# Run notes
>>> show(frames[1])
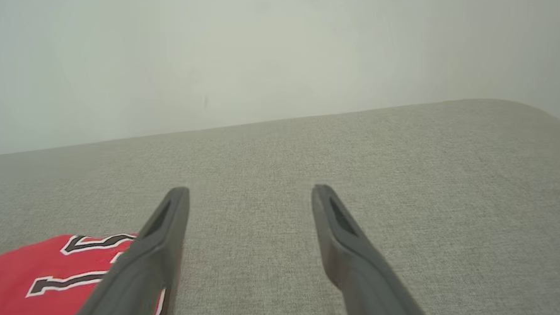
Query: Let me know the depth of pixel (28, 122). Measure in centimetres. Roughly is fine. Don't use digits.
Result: Sixty centimetres.
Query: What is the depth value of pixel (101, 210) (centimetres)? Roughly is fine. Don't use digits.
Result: Twenty-eight centimetres.
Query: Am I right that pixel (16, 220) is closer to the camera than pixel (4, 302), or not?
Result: Nope.
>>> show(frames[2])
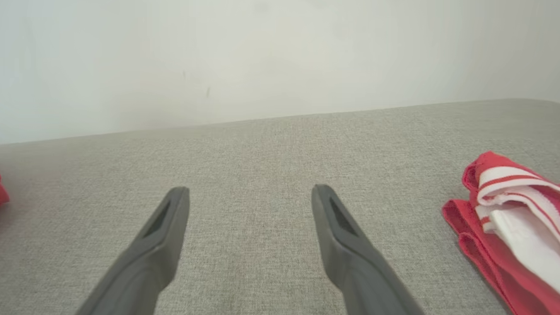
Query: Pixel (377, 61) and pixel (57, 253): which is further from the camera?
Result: Pixel (377, 61).
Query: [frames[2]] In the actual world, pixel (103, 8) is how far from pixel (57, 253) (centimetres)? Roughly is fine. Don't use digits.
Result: Forty-one centimetres.
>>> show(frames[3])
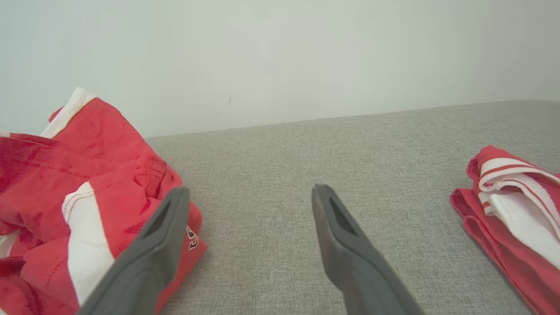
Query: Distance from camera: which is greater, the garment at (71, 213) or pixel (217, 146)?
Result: Pixel (217, 146).
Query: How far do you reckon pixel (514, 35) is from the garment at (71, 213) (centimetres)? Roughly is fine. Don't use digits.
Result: Sixty-three centimetres.
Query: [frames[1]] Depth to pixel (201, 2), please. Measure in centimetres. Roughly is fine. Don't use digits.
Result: Fifty-two centimetres.
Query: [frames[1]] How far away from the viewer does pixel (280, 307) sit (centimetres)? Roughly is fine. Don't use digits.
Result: Eighteen centimetres.
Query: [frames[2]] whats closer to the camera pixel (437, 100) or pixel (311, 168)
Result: Pixel (311, 168).
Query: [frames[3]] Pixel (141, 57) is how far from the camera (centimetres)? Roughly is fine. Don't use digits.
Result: Fifty-four centimetres.
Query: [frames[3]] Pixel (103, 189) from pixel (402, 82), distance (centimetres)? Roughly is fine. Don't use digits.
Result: Fifty centimetres.
